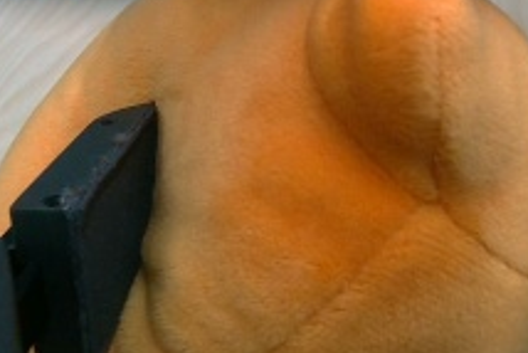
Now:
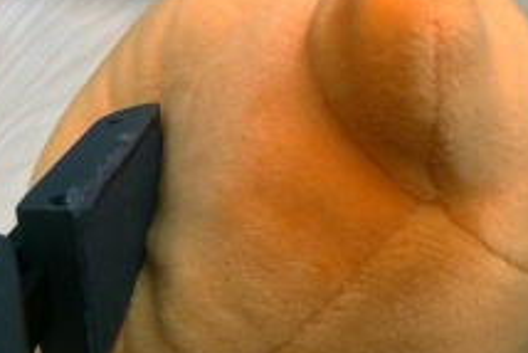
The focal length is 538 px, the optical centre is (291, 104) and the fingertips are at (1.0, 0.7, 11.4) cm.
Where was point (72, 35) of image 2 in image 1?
[31, 53]
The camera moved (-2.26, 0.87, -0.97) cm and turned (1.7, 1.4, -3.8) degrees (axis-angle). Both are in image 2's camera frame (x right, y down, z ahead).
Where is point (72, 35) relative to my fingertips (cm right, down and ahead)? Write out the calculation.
Match in image 1: (31, 53)
Lens distortion: small
Without the rotation = (31, 53) rotated by (-1.7, -1.4, 3.8) degrees = (19, 51)
Shift in x = 19 − 72 = -53 px
Pixels from centre = 19 − 291 = -272 px
Depth = (focal length × move right − pixels from centre × move ahead) ÷ shift = (538 × (-2.26) − (-272) × (-0.97)) ÷ (-53) = (-1215.88 − 263.84) ÷ (-53) = -1479.72 ÷ (-53) = 27.9 cm
Right of the camera = (x − centre x) × depth ÷ focal length = (72 − 291) × 27.9 ÷ 538 = -11.4 cm
Down from the camera = (y − centre y) × depth ÷ focal length = (35 − 104) × 27.9 ÷ 538 = -3.6 cm
Offset = (right, down, depth) − fingertips = (-11.4, -3.6, 27.9) − (1.0, 0.7, 11.4) = (-12.4, -4.3, 16.5) cm
Would the fingertips close on that exact spot? no
